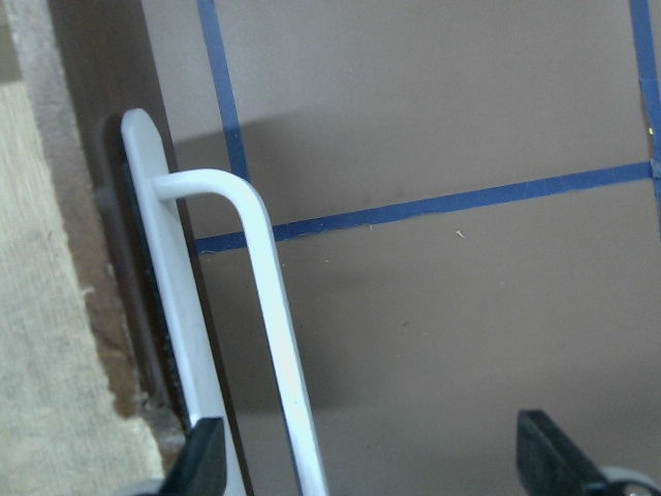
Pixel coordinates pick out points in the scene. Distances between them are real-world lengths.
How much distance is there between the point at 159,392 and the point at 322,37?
0.222m

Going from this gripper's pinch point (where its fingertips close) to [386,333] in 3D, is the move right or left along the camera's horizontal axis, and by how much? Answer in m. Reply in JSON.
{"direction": "right", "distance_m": 0.021}

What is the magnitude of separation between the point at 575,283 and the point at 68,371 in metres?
0.264

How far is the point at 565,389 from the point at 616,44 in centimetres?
19.9

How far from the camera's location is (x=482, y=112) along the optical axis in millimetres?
273

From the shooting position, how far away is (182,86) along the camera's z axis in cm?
28.6

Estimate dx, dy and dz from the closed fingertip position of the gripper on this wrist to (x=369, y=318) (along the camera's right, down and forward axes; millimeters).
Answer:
(10, -16, 131)

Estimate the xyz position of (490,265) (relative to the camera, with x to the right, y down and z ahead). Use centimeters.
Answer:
(9.3, 0.9, 28.2)

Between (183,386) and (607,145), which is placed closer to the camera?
(183,386)

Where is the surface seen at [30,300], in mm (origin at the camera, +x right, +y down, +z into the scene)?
(-116, 19, 185)

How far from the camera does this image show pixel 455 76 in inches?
10.73

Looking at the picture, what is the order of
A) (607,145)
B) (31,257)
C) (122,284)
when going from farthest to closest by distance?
1. (607,145)
2. (31,257)
3. (122,284)

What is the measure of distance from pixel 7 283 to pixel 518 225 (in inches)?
9.97

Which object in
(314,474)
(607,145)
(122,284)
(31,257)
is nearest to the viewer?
(122,284)

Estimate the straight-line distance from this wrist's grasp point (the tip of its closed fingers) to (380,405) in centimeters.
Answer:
14.3

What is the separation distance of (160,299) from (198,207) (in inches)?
6.55

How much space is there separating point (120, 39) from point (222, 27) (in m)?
0.145

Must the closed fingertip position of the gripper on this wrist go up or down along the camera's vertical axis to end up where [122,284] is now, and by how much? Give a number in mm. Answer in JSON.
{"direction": "up", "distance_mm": 49}

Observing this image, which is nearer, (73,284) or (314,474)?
(314,474)

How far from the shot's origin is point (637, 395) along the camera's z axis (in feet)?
0.930

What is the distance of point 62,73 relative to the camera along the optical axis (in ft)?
0.372

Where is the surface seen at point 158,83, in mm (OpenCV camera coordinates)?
(-103, -99, 284)

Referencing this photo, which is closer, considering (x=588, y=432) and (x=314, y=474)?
(x=314, y=474)

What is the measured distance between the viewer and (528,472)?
0.452 feet

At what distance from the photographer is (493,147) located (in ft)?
0.902

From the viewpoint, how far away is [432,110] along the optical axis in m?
0.276

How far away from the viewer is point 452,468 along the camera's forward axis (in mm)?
298
